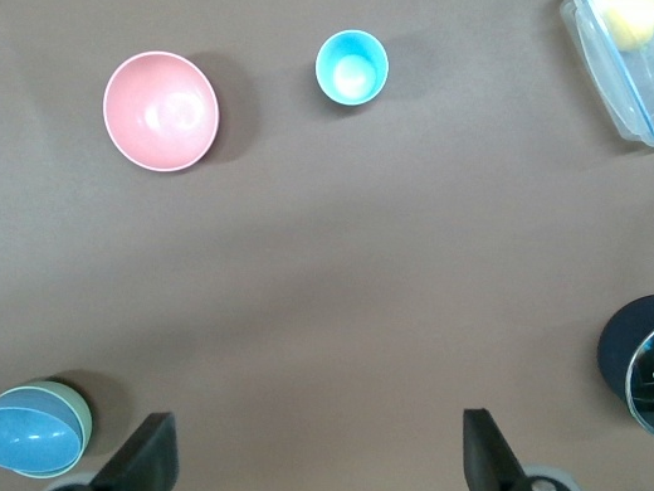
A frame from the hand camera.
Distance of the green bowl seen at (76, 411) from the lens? 66.0 centimeters.
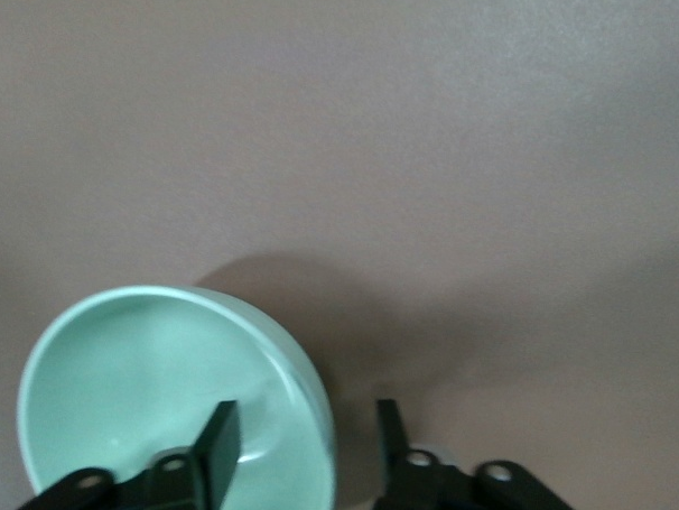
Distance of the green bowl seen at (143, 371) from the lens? 18.6 centimeters.
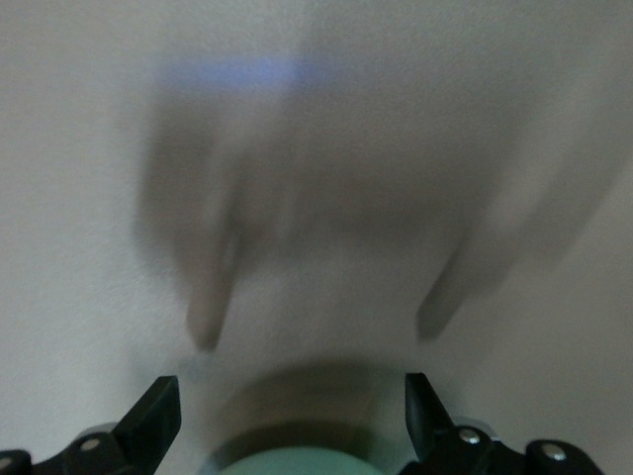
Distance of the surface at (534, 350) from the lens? 16.6 centimeters.
